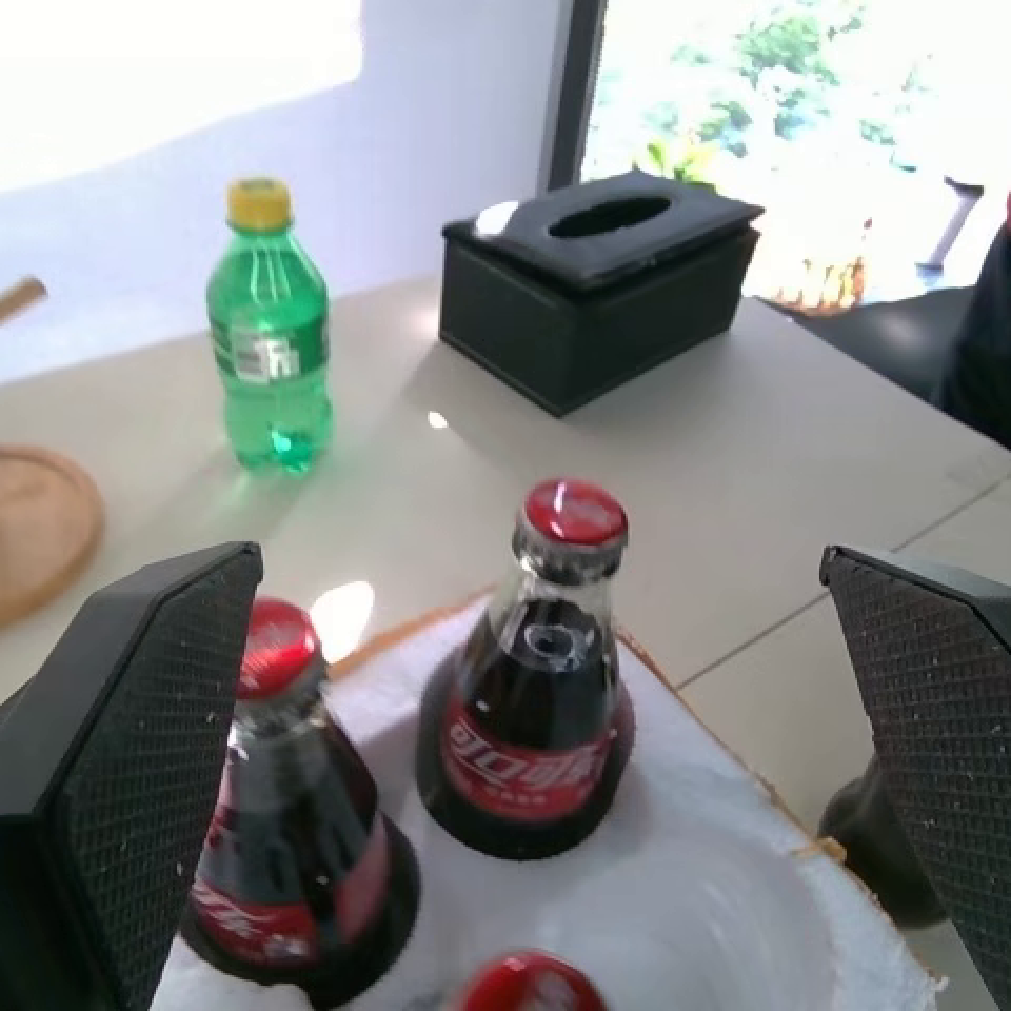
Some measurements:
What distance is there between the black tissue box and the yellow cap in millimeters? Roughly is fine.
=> 218 mm.
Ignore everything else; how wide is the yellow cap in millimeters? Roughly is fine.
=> 32 mm.
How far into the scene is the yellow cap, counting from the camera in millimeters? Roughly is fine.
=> 424 mm.
